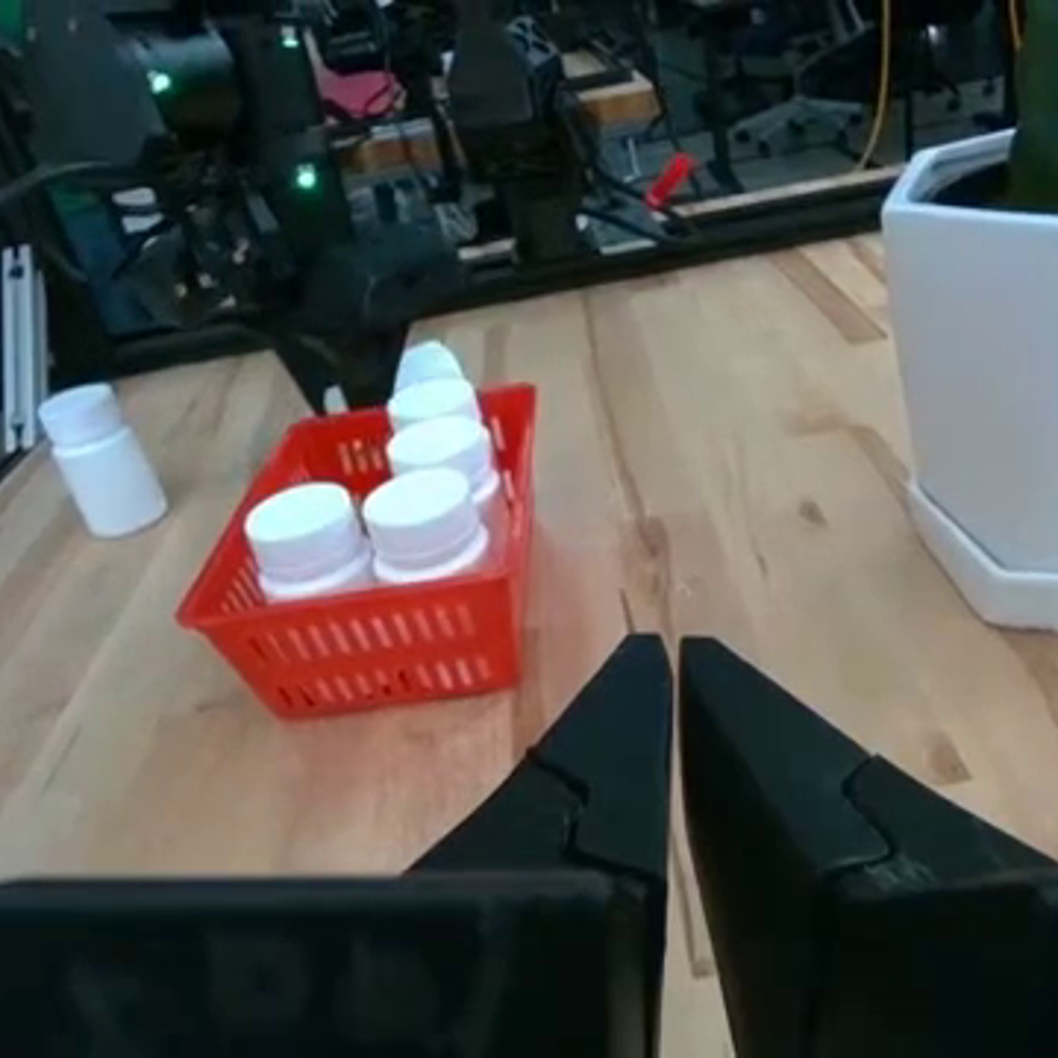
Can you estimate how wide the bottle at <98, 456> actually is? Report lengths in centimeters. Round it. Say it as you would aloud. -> Four centimetres
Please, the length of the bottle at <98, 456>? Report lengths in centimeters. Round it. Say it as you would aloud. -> Eight centimetres
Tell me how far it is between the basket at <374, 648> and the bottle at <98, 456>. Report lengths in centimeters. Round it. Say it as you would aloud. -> Twenty-five centimetres
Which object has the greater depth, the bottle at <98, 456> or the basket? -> The bottle
